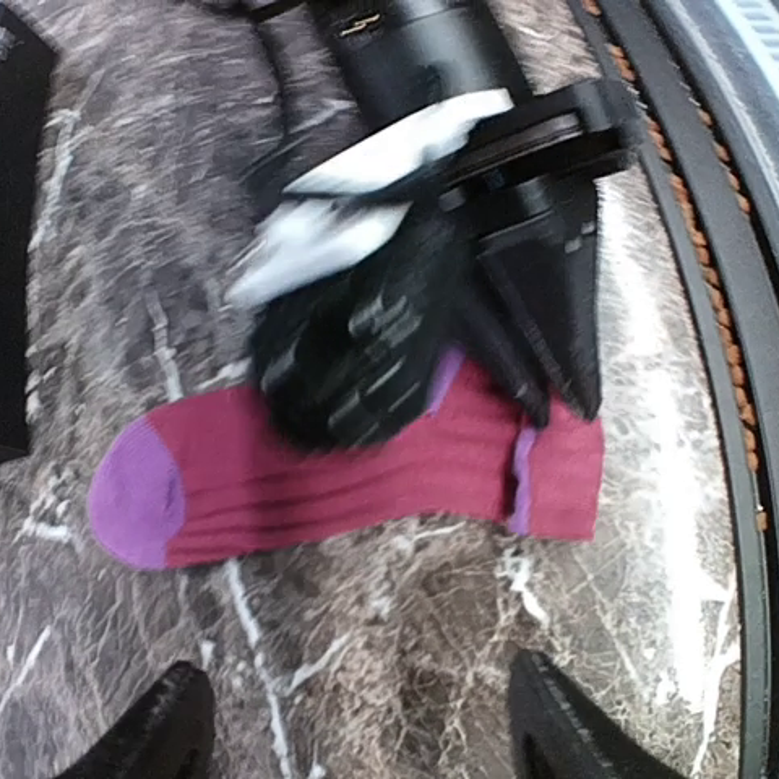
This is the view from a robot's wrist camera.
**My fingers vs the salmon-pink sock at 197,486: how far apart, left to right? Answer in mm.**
Left by 68 mm

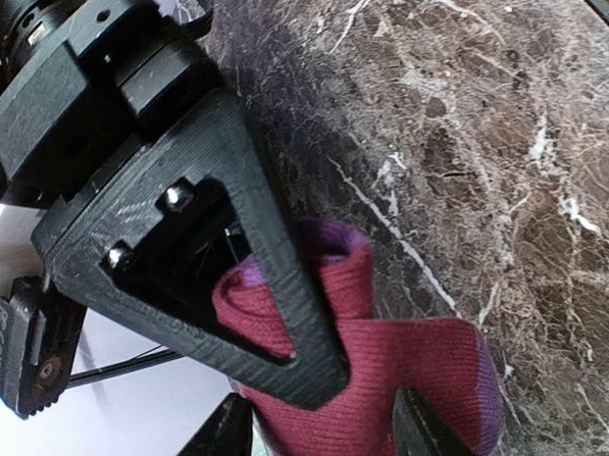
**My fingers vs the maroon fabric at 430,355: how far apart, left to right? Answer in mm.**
Right by 31 mm

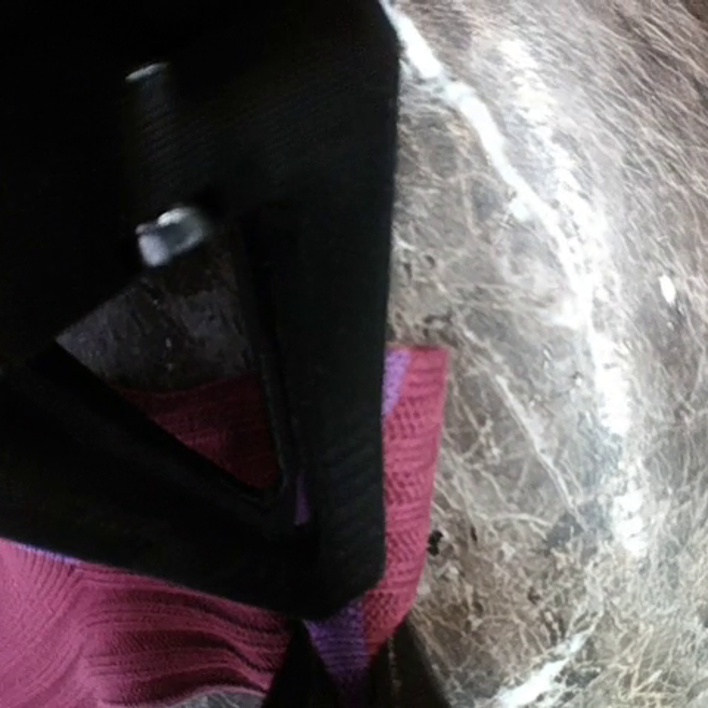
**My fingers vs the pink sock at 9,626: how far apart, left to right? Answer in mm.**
Left by 103 mm

